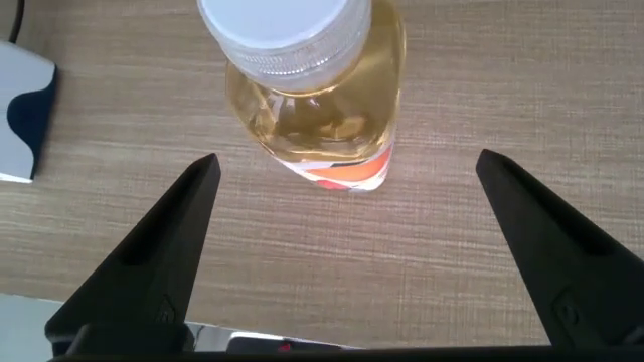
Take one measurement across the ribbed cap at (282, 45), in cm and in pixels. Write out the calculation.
Actual size ≈ 3.3 cm
Opposite edges: (220, 45), (362, 45)
Size in pixels = 362 - 220 = 142 px
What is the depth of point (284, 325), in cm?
23.2
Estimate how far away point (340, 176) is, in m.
0.140
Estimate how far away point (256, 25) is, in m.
0.066
